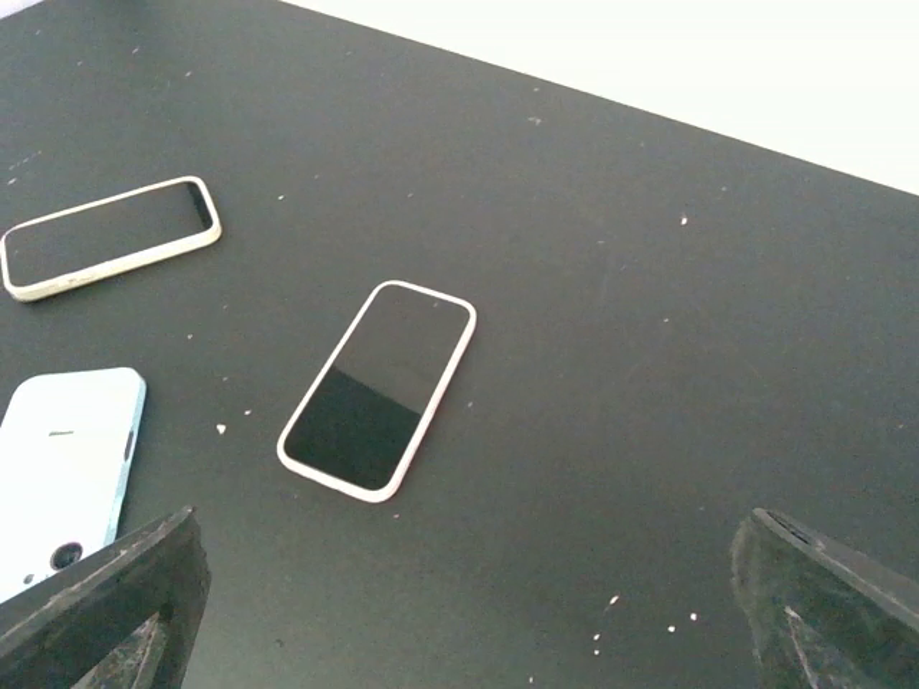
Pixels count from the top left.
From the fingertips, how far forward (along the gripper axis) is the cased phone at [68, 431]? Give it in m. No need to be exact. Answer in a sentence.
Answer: The cased phone at [68, 431] lies ahead of the gripper tips, along the gripper axis, by 0.21 m.
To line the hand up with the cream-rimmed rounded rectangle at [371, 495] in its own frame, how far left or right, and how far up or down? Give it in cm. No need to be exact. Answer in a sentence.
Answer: The alignment correction needed for the cream-rimmed rounded rectangle at [371, 495] in the end effector's frame is 5 cm to the left and 14 cm down.
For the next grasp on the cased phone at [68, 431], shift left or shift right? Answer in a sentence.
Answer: Aligning the TCP with the cased phone at [68, 431] requires a shift to the left.
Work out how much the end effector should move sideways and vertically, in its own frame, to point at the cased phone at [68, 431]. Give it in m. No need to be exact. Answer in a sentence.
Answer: To line the gripper up with the cased phone at [68, 431] in its own frame, it should move 0.24 m to the left and 0.12 m down.
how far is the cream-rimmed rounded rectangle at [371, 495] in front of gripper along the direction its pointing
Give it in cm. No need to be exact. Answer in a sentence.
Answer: Moving straight along its axis, the tool tip reaches the level of the cream-rimmed rounded rectangle at [371, 495] after 17 cm.
